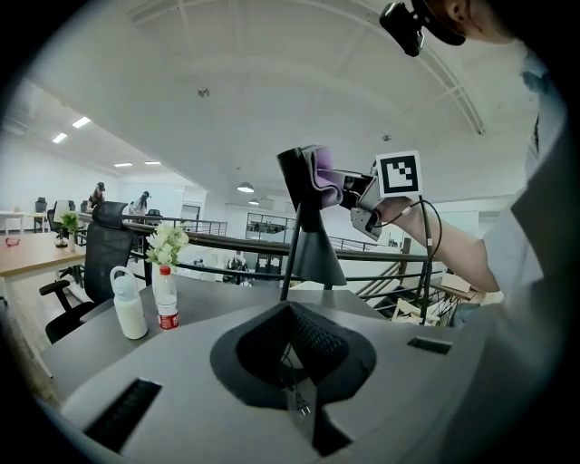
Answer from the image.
[request] Need to know the nearer one: the lamp at (314, 250) or point (202, 316).
[reply] the lamp at (314, 250)
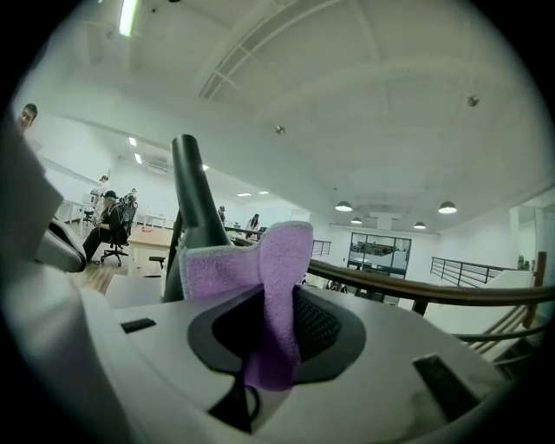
[request] Need to know the nearer one: point (274, 187) or point (212, 287).
[reply] point (212, 287)
